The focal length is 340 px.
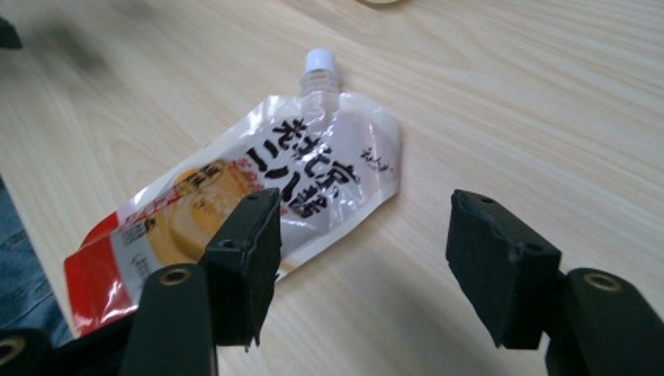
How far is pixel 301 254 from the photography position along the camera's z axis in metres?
0.148

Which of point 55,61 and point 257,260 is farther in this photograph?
point 55,61

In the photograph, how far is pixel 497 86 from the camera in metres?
0.175

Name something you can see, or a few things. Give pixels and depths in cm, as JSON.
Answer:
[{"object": "pouch", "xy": [235, 179], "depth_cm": 16.5}]

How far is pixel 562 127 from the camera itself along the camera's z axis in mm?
157

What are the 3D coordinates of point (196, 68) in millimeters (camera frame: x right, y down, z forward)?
(-94, -83, 236)

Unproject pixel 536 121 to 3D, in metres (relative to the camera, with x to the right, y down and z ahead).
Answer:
(0.098, -0.032, 0.161)

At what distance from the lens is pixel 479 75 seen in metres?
0.180

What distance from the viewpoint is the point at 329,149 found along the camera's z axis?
170 millimetres

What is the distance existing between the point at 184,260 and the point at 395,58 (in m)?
0.156

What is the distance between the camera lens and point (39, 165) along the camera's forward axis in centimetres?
22.6

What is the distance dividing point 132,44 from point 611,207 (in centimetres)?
32.7

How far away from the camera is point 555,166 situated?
149mm

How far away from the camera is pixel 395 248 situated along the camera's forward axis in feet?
0.483

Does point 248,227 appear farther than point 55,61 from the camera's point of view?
No

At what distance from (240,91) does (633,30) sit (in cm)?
21.7

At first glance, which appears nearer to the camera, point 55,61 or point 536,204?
point 536,204

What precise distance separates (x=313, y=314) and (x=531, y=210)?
0.101 meters
